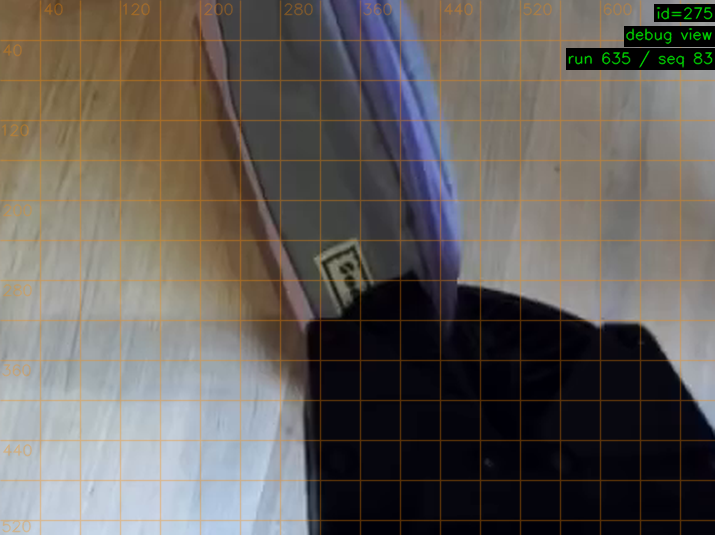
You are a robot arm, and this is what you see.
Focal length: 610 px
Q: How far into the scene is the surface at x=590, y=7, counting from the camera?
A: around 13.9 in
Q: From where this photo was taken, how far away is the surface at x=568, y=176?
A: around 12.9 in
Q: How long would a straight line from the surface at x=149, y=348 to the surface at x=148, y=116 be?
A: around 4.3 in
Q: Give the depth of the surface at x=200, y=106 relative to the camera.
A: around 11.2 in
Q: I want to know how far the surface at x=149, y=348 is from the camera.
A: around 10.2 in
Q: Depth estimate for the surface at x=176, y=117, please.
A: around 11.0 in
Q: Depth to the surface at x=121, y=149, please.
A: around 10.6 in
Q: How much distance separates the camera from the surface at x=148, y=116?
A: around 10.9 in
